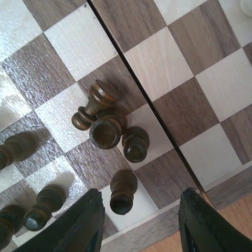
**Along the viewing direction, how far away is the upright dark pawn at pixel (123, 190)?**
0.105 metres

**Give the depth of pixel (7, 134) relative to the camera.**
0.124 metres

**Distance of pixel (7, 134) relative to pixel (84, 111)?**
0.051 metres

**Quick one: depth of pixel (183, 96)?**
0.114 metres

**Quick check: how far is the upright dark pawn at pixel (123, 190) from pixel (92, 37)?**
0.082 metres

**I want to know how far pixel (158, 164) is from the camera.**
0.122 metres

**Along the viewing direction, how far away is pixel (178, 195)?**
0.126 metres

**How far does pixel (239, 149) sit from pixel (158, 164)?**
0.049 metres

